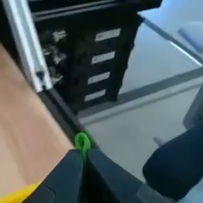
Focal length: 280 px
Input: Out of the spot at pixel column 34, row 109 and the spot at pixel column 31, row 1, which is closer in?
Output: the spot at pixel column 34, row 109
Input: Out of the spot at pixel column 66, row 8 and the spot at pixel column 176, row 104, which is closer in?
Output: the spot at pixel column 66, row 8
Input: Out of the spot at pixel column 146, row 169 and the spot at pixel column 9, row 146, which is closer in?
Output: the spot at pixel column 9, row 146
